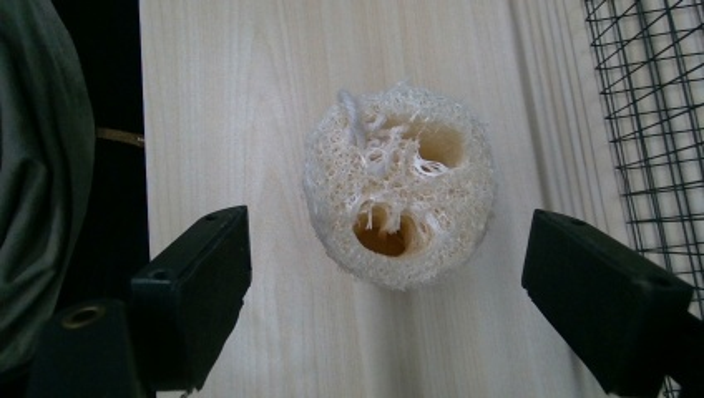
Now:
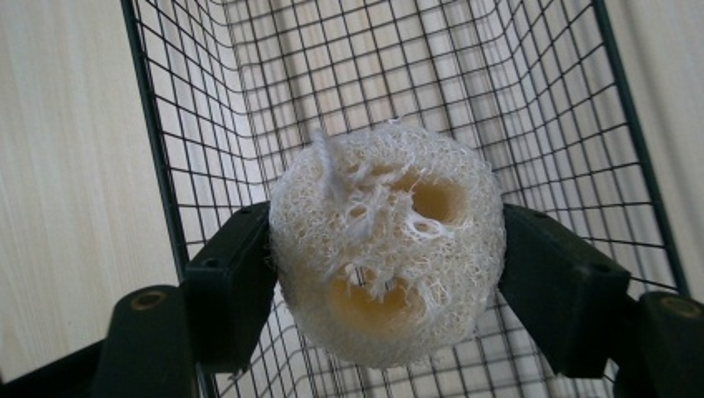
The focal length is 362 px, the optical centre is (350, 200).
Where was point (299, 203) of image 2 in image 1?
moved
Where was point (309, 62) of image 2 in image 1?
out of view
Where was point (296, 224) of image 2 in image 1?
moved
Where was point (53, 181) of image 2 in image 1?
[343, 25]
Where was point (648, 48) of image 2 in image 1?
out of view
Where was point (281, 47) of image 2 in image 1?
out of view
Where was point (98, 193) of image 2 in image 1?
[396, 42]
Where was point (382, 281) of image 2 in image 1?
moved
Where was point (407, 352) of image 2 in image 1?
moved
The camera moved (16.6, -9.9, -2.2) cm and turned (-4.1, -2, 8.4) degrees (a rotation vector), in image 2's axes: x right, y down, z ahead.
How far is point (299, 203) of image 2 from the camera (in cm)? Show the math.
In image 1: it moved, so can't triangulate
Estimated depth ~ 7.0 cm
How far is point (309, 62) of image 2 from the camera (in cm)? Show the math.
In image 1: out of view, so can't triangulate
Estimated depth ~ 19.6 cm
